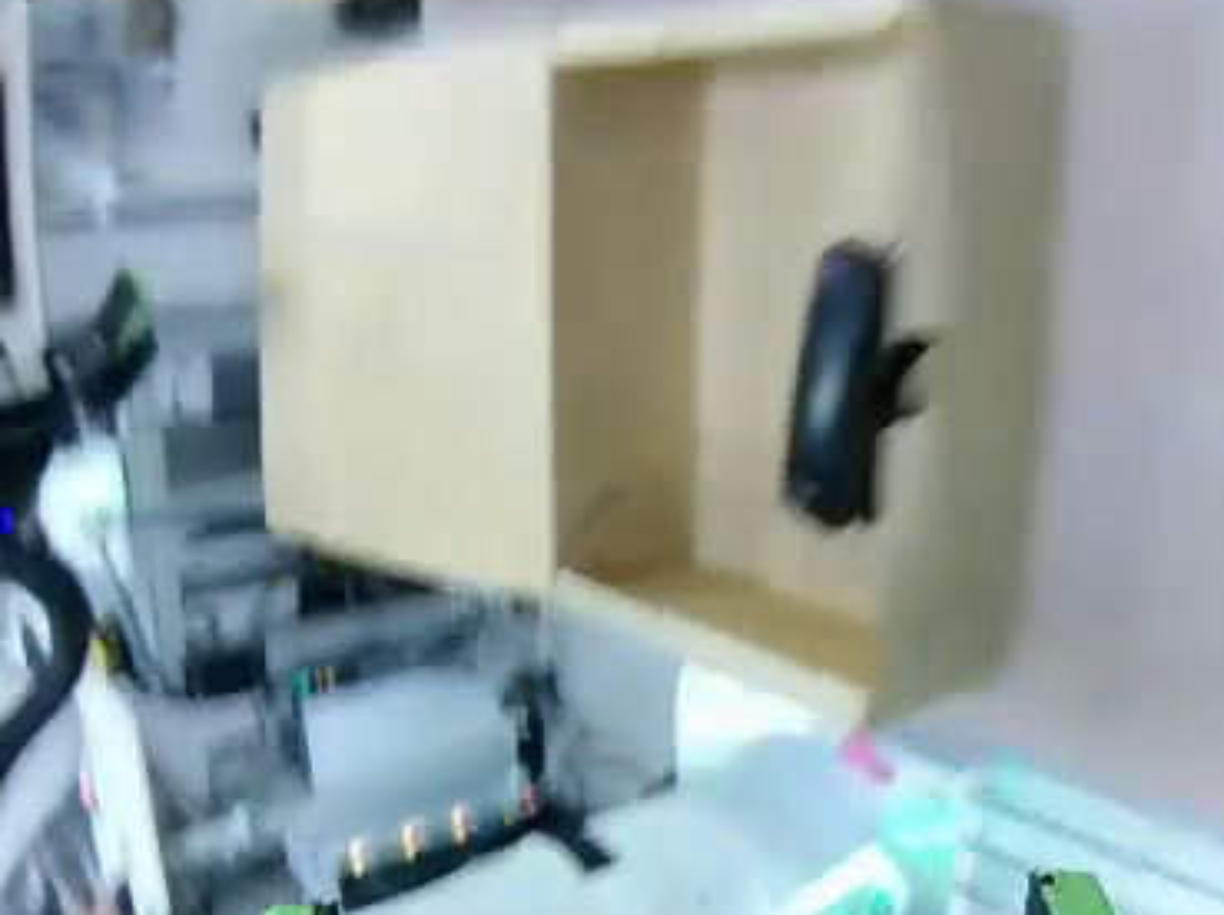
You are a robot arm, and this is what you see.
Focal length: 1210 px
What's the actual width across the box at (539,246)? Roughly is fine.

Just about 24 centimetres.

